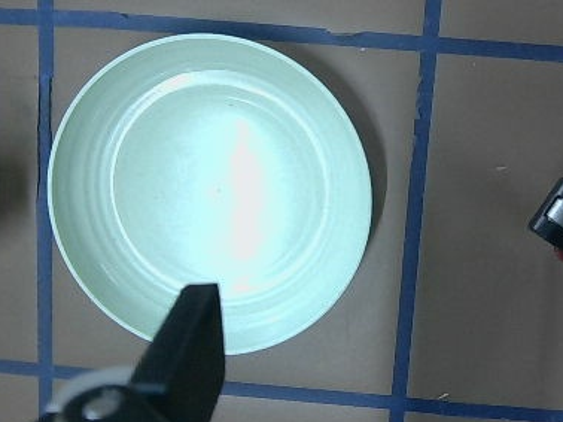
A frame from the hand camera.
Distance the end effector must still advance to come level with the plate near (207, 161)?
About 0.269 m.

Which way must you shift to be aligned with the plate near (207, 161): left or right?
Left.

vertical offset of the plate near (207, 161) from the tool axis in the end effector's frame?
Down 0.038 m.

